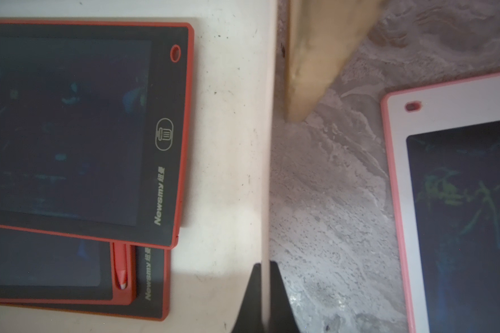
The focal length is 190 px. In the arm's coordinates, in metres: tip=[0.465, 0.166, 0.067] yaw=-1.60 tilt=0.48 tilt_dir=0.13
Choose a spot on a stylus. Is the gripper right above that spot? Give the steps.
Stylus: pixel (120, 248)
Going straight down, the gripper lands at: (268, 238)
Offset right in the picture ≈ -0.103 m
Offset up in the picture ≈ -0.003 m
Picture right, in the arm's axes = (cos(yaw), sin(yaw)) = (cos(-1.60), sin(-1.60)) = (-0.029, -1.000)
Picture up, in the arm's axes = (-sin(yaw), cos(yaw)) = (1.000, -0.029)
Move = offset right · picture right + offset up · picture up = -0.103 · (-0.029, -1.000) + (-0.003) · (1.000, -0.029) = (0.000, 0.103) m
Goal = tip + move = (0.465, 0.166) + (0.000, 0.103) = (0.465, 0.269) m
Distance to move = √(0.000² + 0.103²) = 0.103 m
Lined up (within 0.02 m)? 0.103 ≥ 0.02, so no
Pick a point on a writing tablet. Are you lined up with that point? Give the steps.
Writing tablet: pixel (92, 83)
Going straight down, the gripper lands at: (268, 238)
Offset right in the picture ≈ -0.118 m
Offset up in the picture ≈ 0.102 m
Picture right, in the arm's axes = (cos(yaw), sin(yaw)) = (cos(-1.60), sin(-1.60)) = (-0.029, -1.000)
Picture up, in the arm's axes = (-sin(yaw), cos(yaw)) = (1.000, -0.029)
Move = offset right · picture right + offset up · picture up = -0.118 · (-0.029, -1.000) + 0.102 · (1.000, -0.029) = (0.105, 0.115) m
Goal = tip + move = (0.465, 0.166) + (0.105, 0.115) = (0.570, 0.281) m
Distance to move = √(0.105² + 0.115²) = 0.156 m
Lined up (within 0.02 m)? 0.156 ≥ 0.02, so no
